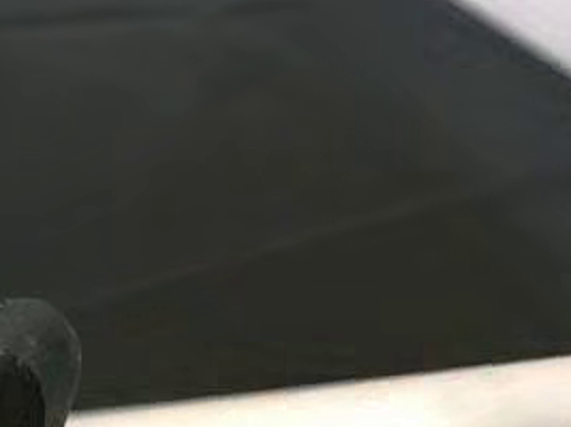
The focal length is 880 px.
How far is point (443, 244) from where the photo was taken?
0.400 m

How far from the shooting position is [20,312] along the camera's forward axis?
0.293ft

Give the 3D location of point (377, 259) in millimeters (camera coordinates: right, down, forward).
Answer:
(40, 20, 380)

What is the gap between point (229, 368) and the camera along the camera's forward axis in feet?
1.009

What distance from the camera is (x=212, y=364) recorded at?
309mm

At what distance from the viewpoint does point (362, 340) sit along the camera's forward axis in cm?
33.1

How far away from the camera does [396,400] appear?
25.6 centimetres

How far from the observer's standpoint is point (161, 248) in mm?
360

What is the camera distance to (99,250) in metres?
0.352

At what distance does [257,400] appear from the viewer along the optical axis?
0.243 m
